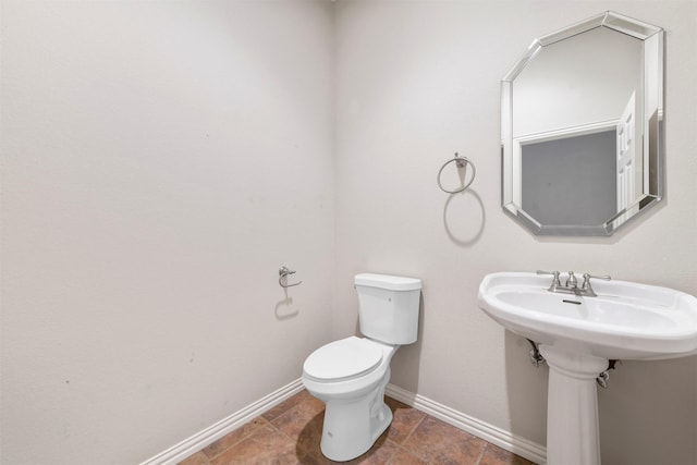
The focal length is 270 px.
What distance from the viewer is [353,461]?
121 centimetres

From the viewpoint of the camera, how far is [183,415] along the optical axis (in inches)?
48.8

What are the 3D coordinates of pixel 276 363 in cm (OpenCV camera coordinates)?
(-43, 77, 161)

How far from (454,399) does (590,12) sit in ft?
5.99

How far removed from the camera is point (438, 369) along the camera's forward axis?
149cm

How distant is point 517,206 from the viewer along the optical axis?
1.24m

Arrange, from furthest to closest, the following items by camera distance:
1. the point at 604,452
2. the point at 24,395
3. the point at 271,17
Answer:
the point at 271,17 > the point at 604,452 > the point at 24,395

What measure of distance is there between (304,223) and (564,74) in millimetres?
1471

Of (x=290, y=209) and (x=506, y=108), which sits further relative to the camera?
(x=290, y=209)

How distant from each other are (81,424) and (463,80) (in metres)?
2.18

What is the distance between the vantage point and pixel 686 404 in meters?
0.94

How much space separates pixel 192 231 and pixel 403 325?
3.81ft

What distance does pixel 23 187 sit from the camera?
889mm

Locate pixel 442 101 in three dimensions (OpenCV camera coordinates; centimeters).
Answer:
(50, -69, 144)

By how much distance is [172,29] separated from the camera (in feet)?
3.89

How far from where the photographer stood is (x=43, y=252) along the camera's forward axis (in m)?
0.92

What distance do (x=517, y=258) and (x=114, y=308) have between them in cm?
170

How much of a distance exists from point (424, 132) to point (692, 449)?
63.7 inches

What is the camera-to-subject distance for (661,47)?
0.95 m

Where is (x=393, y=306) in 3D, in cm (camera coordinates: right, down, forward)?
(24, 40, 147)

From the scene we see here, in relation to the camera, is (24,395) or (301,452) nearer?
(24,395)

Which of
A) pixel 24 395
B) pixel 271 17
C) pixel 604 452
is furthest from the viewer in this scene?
pixel 271 17
